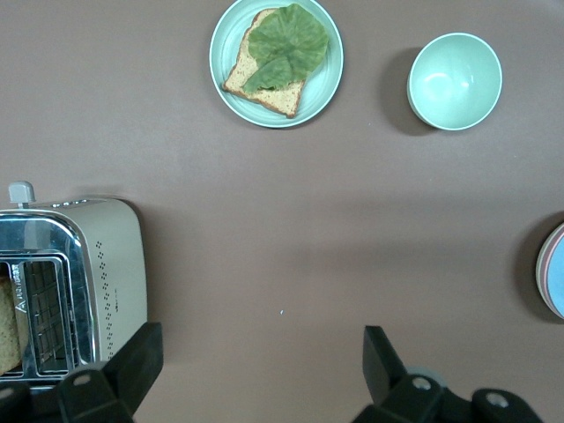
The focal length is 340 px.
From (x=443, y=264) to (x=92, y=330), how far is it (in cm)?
52.5

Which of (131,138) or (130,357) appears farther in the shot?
(131,138)

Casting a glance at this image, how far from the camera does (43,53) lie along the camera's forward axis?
20.15 inches

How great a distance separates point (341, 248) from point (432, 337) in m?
0.228

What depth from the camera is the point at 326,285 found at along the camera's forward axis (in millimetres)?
572

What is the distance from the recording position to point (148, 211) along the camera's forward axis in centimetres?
54.8

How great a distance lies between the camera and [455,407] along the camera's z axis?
0.102m

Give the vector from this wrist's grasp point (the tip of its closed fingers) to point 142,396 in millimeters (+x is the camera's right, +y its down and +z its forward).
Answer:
(-46, 9, -31)

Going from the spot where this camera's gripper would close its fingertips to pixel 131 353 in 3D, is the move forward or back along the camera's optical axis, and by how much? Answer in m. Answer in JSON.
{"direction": "back", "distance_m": 0.040}

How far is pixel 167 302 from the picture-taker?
0.569 m

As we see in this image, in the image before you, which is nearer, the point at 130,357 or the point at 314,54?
the point at 130,357

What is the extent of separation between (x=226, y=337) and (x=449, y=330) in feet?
1.270

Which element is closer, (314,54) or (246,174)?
(314,54)

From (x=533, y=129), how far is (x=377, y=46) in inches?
11.30

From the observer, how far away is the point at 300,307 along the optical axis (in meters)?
0.576

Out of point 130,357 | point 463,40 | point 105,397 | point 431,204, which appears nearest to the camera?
point 105,397

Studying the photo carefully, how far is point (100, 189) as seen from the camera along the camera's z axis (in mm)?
541

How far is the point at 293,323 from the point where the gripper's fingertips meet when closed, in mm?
434

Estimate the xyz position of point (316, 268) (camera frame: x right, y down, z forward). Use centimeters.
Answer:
(5.3, 8.8, 56.7)

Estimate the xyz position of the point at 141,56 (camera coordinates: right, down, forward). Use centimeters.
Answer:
(-21.8, -24.1, 51.6)

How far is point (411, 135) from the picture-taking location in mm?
543

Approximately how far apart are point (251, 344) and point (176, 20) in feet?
1.738

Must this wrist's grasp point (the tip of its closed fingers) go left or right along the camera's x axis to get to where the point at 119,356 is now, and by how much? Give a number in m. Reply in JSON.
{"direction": "left", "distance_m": 0.049}

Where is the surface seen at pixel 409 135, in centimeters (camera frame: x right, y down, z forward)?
(19.9, -12.8, 54.3)

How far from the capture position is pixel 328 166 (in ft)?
1.791

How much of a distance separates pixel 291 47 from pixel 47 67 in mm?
372

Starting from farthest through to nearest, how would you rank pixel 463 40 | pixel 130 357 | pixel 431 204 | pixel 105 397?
pixel 431 204 > pixel 463 40 > pixel 130 357 > pixel 105 397
